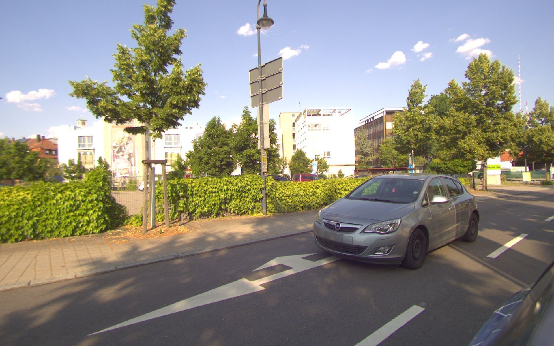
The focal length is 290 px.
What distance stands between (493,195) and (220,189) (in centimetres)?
1633

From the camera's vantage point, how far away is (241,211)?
8904 mm

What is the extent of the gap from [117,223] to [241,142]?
1146 cm

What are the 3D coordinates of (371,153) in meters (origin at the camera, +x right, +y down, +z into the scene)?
(25.79, -4.09, 75.39)

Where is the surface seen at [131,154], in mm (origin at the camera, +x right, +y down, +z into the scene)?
(-29589, -3128, 59632)

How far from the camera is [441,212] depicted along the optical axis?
16.1ft

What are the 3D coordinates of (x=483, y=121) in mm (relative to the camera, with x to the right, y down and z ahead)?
(14980, -3290, 20417)

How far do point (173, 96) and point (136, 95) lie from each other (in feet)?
3.76

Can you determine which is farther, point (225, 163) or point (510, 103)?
point (225, 163)

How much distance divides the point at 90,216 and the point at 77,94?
2.56 meters

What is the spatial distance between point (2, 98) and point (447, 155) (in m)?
36.5

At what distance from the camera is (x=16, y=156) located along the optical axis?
27661 millimetres

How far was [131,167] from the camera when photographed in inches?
2345

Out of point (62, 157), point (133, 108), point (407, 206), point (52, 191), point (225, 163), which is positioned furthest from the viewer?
point (62, 157)

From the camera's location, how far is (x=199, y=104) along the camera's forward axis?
23.8 feet

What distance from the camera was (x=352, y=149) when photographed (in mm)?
74387

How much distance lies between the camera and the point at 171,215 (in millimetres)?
7959

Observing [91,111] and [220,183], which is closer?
[91,111]

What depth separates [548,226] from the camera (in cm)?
763

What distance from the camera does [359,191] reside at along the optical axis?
5944mm

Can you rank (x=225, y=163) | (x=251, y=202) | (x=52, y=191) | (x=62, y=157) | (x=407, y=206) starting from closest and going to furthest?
(x=407, y=206) < (x=52, y=191) < (x=251, y=202) < (x=225, y=163) < (x=62, y=157)

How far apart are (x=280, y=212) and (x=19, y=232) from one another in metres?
6.50
